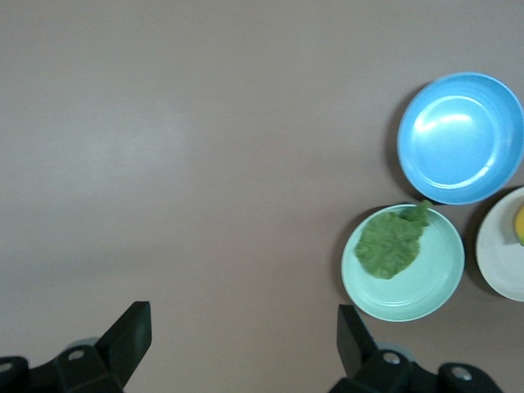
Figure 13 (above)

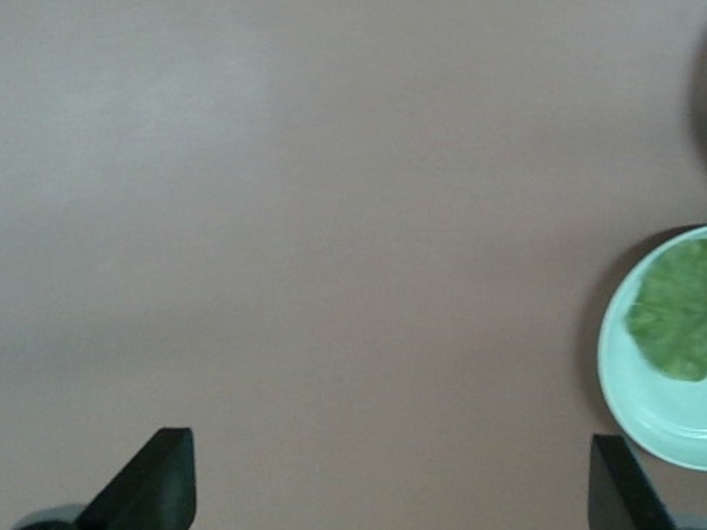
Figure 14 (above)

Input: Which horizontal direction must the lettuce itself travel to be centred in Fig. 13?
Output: Left
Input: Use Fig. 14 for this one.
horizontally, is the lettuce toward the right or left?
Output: Right
